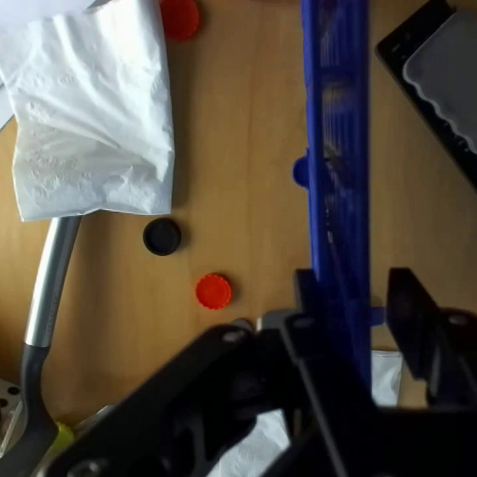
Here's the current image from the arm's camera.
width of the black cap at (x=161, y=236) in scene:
3.3 centimeters
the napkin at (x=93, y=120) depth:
37.4 centimeters
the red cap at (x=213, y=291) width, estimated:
3.2 centimeters
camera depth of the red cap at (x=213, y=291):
40.7 centimeters
